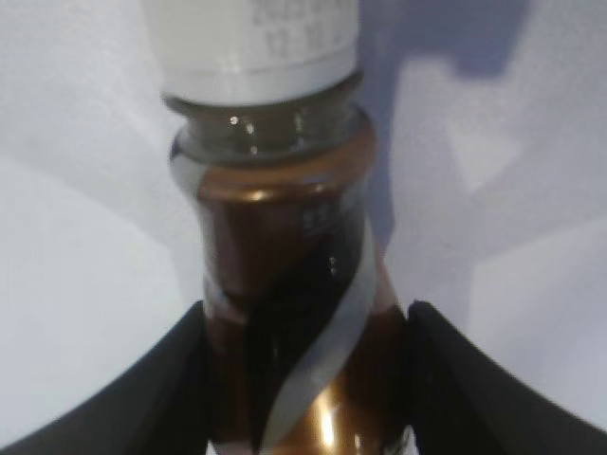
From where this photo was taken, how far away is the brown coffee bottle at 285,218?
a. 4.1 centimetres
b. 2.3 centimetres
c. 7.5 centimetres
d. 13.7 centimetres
c
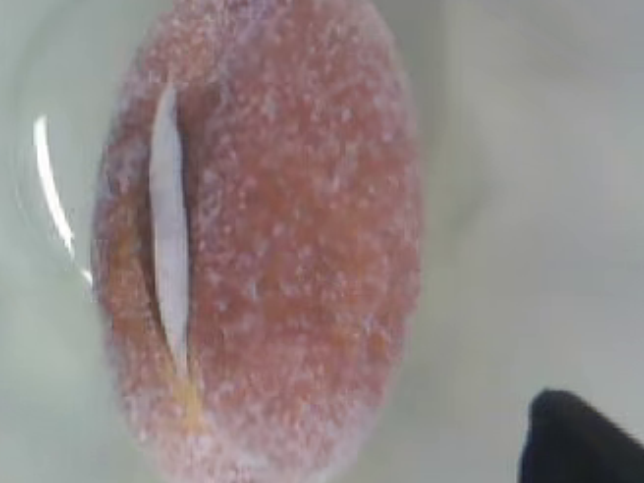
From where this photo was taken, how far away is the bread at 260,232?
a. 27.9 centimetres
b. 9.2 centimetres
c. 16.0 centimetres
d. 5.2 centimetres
c
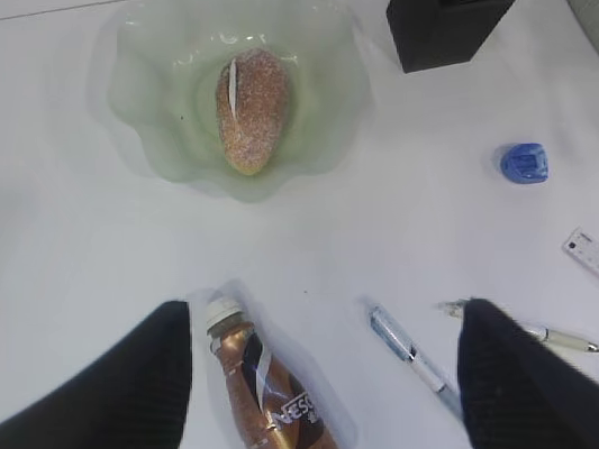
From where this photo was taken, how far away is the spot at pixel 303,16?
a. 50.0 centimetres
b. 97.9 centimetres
a
